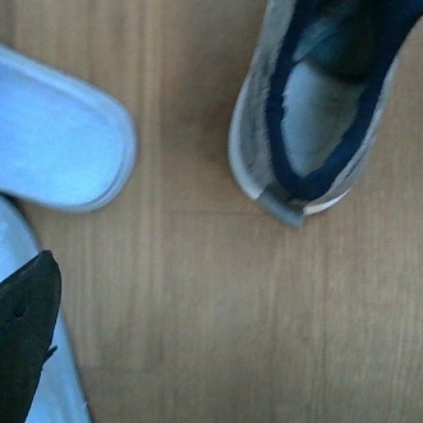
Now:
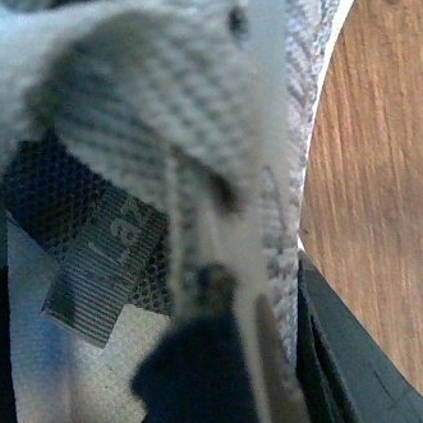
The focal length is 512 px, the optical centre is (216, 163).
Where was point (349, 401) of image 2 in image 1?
on the gripper
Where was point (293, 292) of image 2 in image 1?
on the gripper
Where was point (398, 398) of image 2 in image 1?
on the gripper
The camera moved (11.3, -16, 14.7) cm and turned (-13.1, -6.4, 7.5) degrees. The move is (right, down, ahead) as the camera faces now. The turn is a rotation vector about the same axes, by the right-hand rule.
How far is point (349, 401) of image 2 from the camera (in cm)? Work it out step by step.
Same point in image 1: it moves with the camera, so can't triangulate
Estimated depth ~ 6.1 cm
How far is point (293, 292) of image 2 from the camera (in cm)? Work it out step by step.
Same point in image 1: it moves with the camera, so can't triangulate
Estimated depth ~ 7.8 cm
